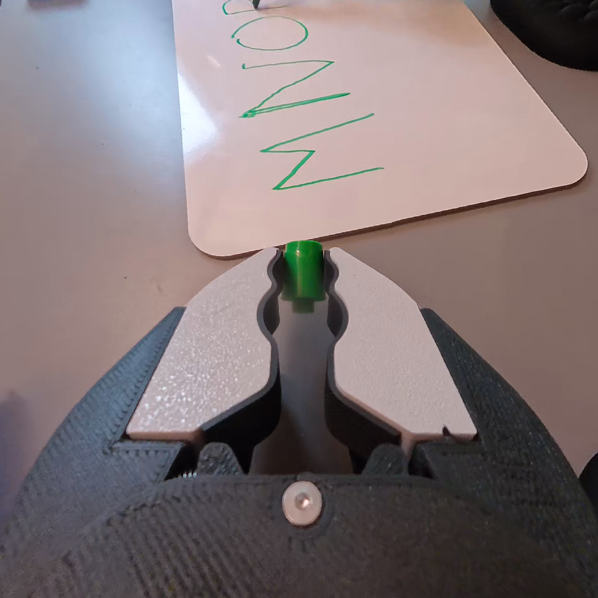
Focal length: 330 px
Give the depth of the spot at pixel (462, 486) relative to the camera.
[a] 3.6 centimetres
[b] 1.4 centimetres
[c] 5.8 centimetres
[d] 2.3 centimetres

[c]

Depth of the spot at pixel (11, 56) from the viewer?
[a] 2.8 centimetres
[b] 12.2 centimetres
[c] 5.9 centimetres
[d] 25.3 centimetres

[d]

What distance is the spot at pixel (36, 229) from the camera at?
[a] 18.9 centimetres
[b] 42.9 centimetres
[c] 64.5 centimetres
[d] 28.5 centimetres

[a]

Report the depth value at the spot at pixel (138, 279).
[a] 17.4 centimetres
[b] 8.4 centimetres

[a]

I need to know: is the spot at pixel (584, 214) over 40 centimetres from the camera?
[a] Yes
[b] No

[b]

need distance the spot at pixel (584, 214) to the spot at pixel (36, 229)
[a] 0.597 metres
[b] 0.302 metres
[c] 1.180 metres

[b]

